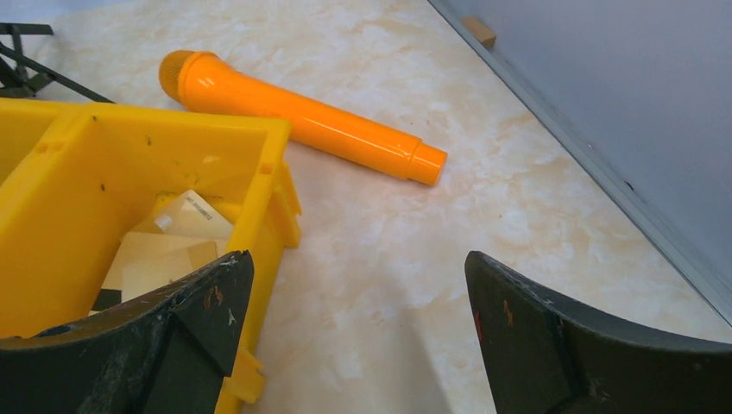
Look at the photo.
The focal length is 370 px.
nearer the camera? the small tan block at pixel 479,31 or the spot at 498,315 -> spot at 498,315
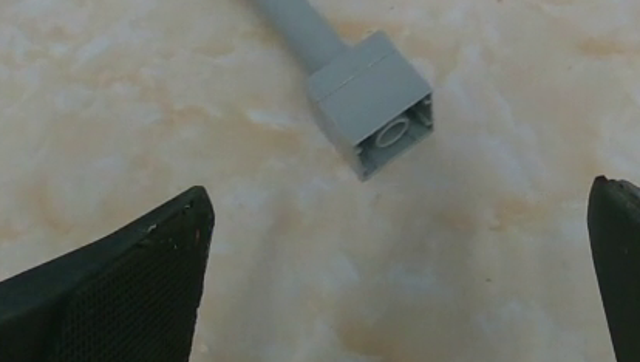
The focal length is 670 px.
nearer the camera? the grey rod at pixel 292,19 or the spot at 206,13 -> grey rod at pixel 292,19
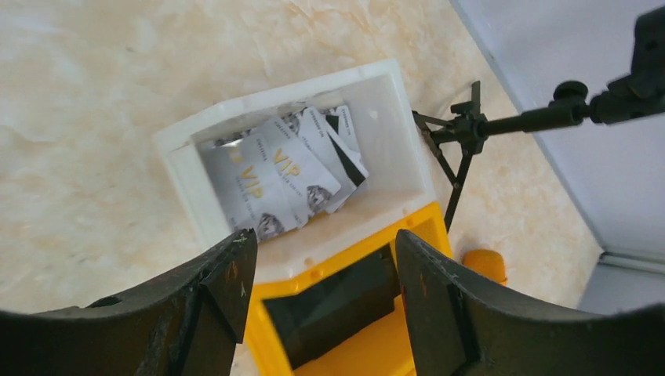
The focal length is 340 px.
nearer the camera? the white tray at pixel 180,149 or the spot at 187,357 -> spot at 187,357
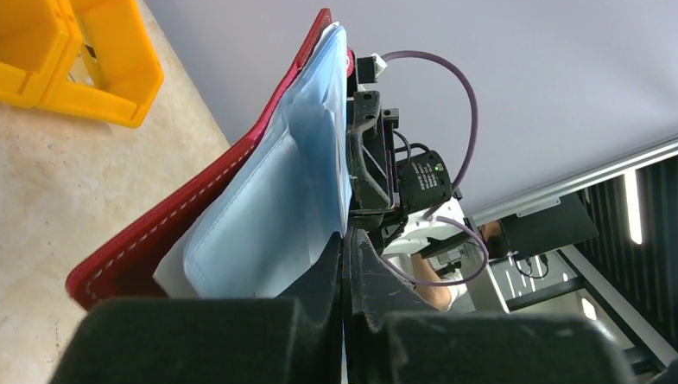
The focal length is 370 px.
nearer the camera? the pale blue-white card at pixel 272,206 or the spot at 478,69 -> pale blue-white card at pixel 272,206
